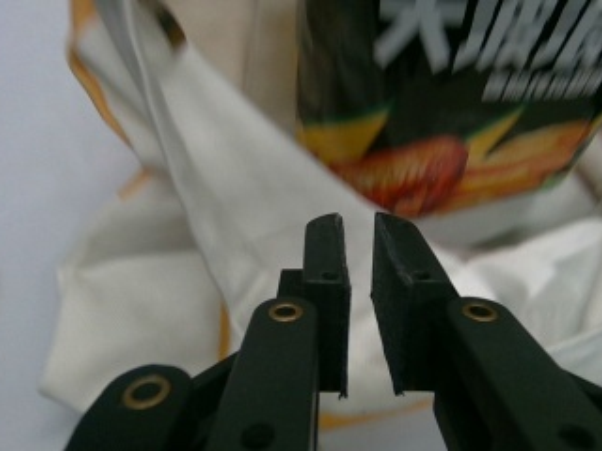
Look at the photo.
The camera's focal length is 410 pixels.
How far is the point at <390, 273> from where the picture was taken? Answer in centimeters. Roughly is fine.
8 centimeters

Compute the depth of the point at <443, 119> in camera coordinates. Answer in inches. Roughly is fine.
5 inches

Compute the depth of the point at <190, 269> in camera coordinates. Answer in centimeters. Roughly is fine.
18 centimeters

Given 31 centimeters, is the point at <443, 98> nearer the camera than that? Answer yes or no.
yes

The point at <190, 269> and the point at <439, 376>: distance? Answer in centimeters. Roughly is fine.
13 centimeters

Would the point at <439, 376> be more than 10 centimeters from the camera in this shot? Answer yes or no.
no

